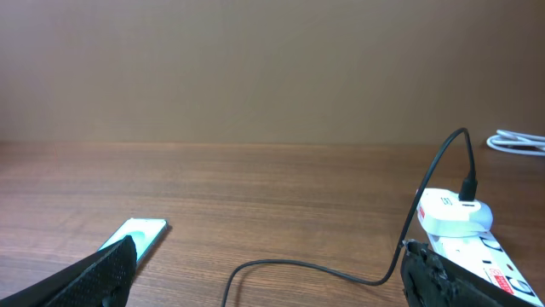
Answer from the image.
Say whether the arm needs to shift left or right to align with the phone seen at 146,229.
left
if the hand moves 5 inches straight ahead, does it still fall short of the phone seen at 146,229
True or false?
true
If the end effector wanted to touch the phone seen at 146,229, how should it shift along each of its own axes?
left: 6.9 inches, down: 7.4 inches, forward: 9.2 inches
